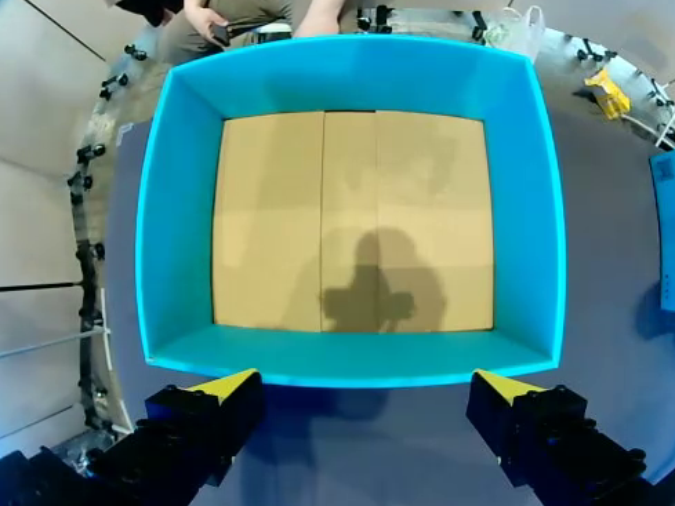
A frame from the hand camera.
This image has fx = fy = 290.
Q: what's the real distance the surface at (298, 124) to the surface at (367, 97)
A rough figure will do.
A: 10 cm
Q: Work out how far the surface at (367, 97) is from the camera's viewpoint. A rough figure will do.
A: 31 cm
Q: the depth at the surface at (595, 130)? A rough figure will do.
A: 32 cm
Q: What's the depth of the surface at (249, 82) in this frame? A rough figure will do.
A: 28 cm
